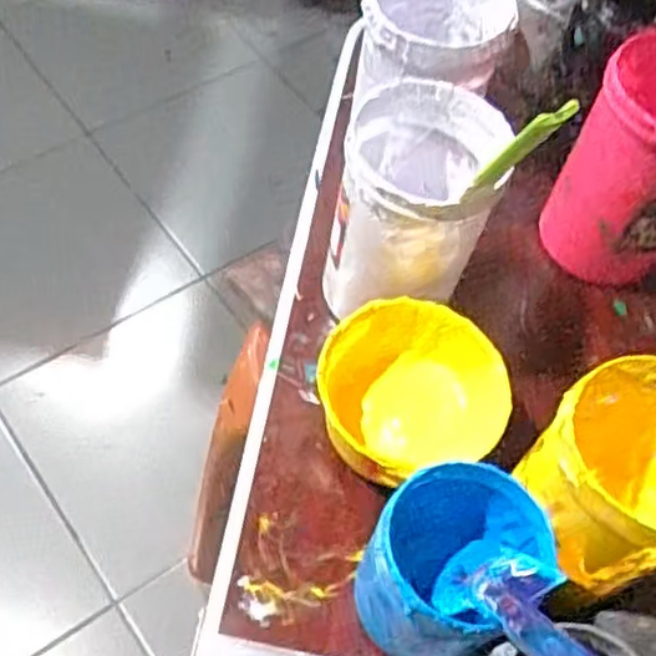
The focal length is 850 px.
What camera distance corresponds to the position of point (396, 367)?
1.839 feet

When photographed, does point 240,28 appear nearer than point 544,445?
No

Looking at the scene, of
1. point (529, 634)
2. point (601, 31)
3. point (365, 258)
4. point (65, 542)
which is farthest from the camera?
point (65, 542)

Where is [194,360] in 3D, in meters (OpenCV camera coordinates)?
(-0.220, 0.055, 1.382)

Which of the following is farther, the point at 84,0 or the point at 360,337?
the point at 84,0

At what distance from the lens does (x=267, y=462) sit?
1.793ft

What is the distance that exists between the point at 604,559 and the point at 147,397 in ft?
3.408

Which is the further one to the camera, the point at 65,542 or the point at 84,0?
the point at 84,0

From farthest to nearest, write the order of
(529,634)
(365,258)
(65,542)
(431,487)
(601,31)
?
(65,542)
(601,31)
(365,258)
(431,487)
(529,634)

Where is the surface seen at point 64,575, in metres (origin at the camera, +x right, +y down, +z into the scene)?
(-0.408, 0.383, 1.271)

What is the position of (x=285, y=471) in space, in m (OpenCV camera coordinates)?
(-0.028, 0.094, 0.548)

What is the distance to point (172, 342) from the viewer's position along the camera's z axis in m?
1.403

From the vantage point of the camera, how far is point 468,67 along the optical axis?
56.2 cm

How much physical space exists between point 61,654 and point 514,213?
85.1cm

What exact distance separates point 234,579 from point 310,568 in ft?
0.151

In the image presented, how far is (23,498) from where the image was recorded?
4.244ft

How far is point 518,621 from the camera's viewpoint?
382 millimetres

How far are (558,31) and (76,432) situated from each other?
0.954 meters

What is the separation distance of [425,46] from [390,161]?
0.073 meters

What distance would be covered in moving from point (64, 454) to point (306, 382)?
864 mm

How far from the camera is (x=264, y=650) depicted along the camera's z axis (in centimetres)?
47.4

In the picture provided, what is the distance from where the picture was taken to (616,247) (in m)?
0.602

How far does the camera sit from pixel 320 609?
1.614ft
